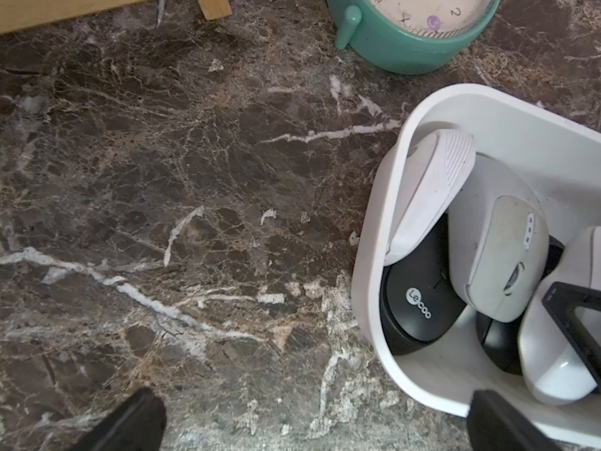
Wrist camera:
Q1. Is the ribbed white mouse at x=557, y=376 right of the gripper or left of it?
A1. Right

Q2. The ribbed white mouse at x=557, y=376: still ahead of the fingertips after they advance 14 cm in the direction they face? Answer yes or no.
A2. No

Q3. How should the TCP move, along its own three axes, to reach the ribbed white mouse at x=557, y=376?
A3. Right: 13.9 cm, down: 7.1 cm, forward: 6.7 cm

